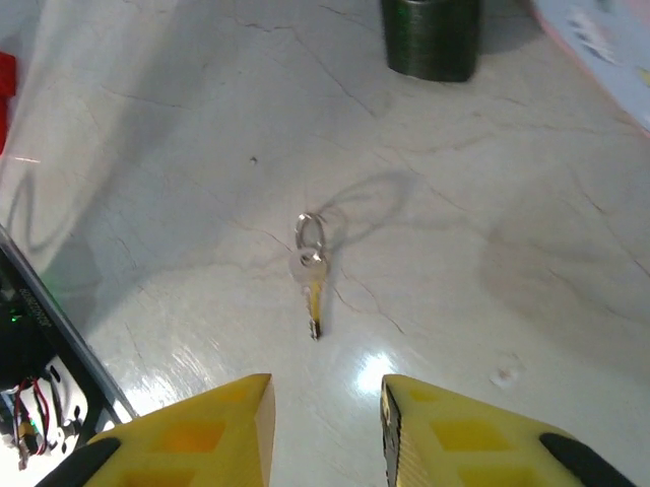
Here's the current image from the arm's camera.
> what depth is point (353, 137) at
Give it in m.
Looks like 0.160 meters.
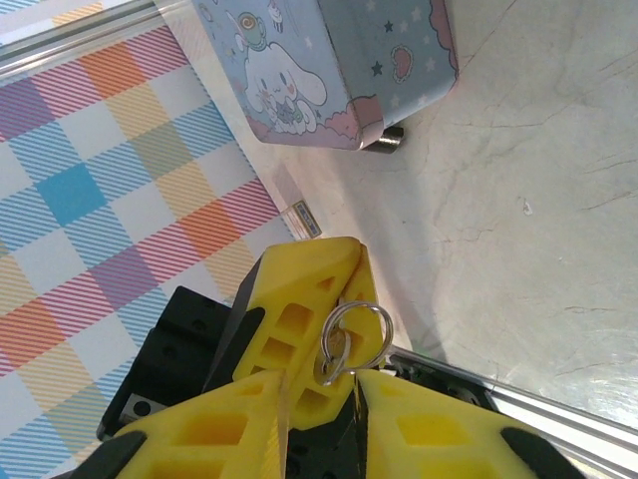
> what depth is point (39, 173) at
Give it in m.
Looks like 0.684 meters.
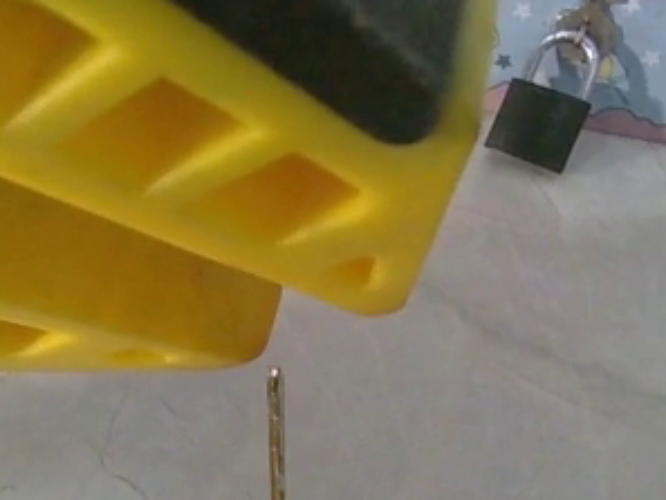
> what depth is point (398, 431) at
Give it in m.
Looks like 0.262 meters.
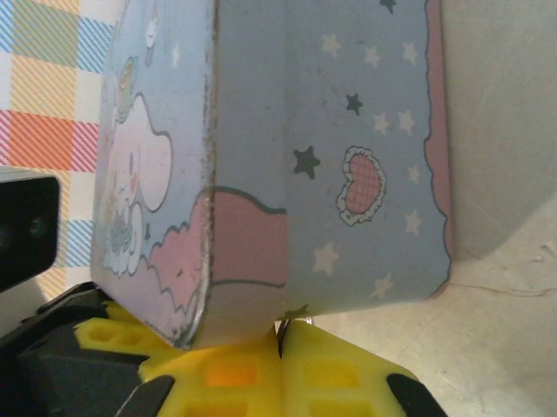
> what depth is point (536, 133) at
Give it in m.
Looks like 0.083 meters.
